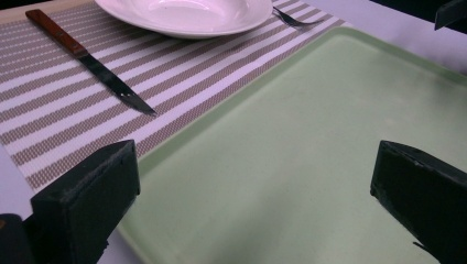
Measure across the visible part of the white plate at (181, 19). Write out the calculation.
Real span ~ 15.2 cm
Edge pixels: (119, 19), (265, 19)
Apparent span = 265 - 119 = 146 px
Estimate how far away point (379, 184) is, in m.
0.08
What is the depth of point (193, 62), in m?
0.26
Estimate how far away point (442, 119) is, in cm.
24.8
